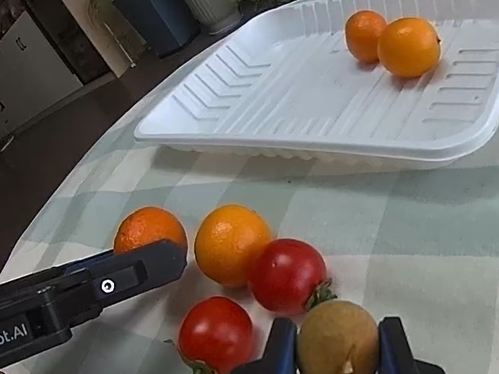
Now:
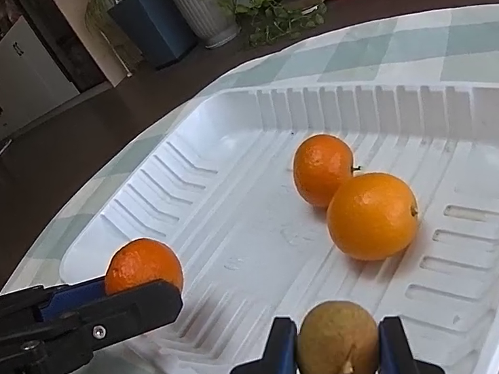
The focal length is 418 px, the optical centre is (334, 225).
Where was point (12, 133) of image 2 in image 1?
[14, 129]
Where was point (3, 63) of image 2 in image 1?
[5, 59]
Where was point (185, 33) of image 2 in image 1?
[188, 21]
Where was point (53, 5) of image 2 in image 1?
out of view
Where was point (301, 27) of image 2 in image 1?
hidden
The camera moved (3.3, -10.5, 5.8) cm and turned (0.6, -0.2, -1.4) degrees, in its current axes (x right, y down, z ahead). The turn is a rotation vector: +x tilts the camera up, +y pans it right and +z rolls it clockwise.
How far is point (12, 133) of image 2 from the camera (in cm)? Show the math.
Same point in image 1: (14, 129)
Lens distortion: too large to triangulate
Depth by eye ≈ 363.2 cm
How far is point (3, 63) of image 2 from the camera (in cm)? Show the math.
Same point in image 1: (5, 59)
Lens distortion: too large to triangulate
Depth by eye ≈ 280.3 cm
